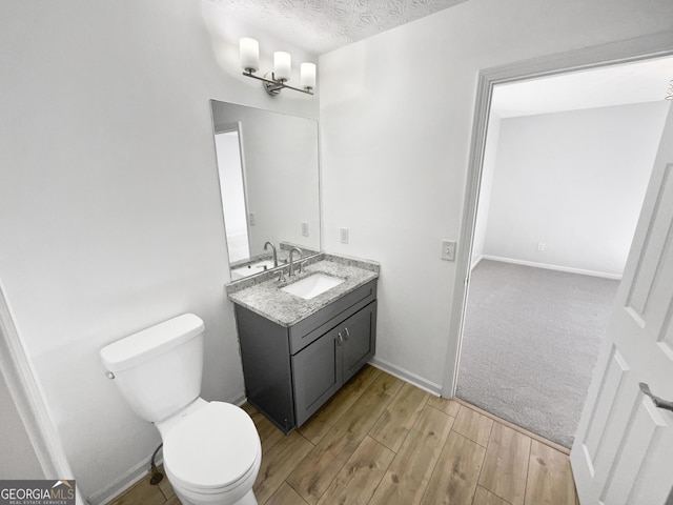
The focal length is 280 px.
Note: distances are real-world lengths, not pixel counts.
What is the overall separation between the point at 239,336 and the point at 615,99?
483 centimetres

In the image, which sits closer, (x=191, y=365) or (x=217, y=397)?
(x=191, y=365)

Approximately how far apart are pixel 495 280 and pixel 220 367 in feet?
12.5

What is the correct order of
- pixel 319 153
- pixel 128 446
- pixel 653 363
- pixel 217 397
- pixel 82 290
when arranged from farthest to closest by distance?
1. pixel 319 153
2. pixel 217 397
3. pixel 128 446
4. pixel 82 290
5. pixel 653 363

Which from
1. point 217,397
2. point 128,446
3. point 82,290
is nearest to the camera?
point 82,290

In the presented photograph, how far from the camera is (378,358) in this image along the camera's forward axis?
7.39 ft

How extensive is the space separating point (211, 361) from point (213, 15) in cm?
188

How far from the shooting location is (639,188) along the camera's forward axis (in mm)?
3707

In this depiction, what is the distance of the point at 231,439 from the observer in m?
1.16

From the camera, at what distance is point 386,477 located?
144 cm

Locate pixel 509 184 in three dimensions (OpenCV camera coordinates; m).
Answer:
(2.83, -1.11, 4.56)

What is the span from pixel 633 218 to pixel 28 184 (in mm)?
5880

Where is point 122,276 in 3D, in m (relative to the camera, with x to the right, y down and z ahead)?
(-0.98, 0.11, 1.27)

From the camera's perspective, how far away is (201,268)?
156cm

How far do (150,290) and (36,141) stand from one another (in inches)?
28.1

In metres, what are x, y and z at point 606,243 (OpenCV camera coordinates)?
(3.89, -0.13, 4.02)

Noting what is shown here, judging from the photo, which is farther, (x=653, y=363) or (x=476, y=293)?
(x=476, y=293)

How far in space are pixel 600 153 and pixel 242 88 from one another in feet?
15.6

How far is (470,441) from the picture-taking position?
5.34 ft

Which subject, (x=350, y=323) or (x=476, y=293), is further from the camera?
(x=476, y=293)

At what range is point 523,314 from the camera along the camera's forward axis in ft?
10.1

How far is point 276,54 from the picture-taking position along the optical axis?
5.04 feet

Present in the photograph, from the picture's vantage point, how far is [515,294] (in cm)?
358
